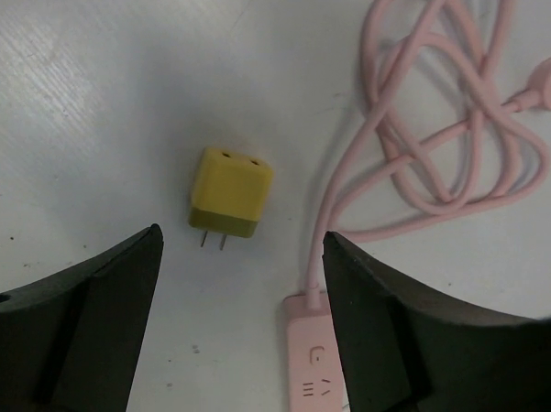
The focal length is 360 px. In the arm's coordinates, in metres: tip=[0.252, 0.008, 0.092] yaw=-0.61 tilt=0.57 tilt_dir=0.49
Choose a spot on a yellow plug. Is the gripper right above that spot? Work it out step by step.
Yellow plug: at (232, 180)
Going straight down, the gripper lands at: (217, 190)
Error right in the picture ≈ 0.009 m
Error up in the picture ≈ 0.005 m
Picture right, in the arm's axes = (cos(yaw), sin(yaw)) = (cos(-0.61), sin(-0.61)) = (0.820, -0.573)
Picture up, in the arm's axes = (-sin(yaw), cos(yaw)) = (0.573, 0.820)
Move = error right * picture right + error up * picture up = 0.009 * (0.820, -0.573) + 0.005 * (0.573, 0.820) = (0.010, -0.001) m
New position = tip + move = (0.252, 0.008) + (0.010, -0.001) = (0.262, 0.007) m
Length of the move = sqrt(0.010^2 + (-0.001)^2) = 0.010 m
Lined up (within 0.02 m)? 0.010 < 0.02, so yes
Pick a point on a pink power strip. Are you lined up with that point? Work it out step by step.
Pink power strip: at (315, 375)
Going straight down, the gripper lands at: (217, 190)
Error right in the picture ≈ 0.072 m
Error up in the picture ≈ -0.162 m
Picture right, in the arm's axes = (cos(yaw), sin(yaw)) = (cos(-0.61), sin(-0.61)) = (0.820, -0.573)
Picture up, in the arm's axes = (-sin(yaw), cos(yaw)) = (0.573, 0.820)
Move = error right * picture right + error up * picture up = 0.072 * (0.820, -0.573) + (-0.162) * (0.573, 0.820) = (-0.034, -0.174) m
New position = tip + move = (0.252, 0.008) + (-0.034, -0.174) = (0.218, -0.166) m
Length of the move = sqrt((-0.034)^2 + (-0.174)^2) = 0.177 m
Lined up (within 0.02 m)? 0.177 >= 0.02, so no
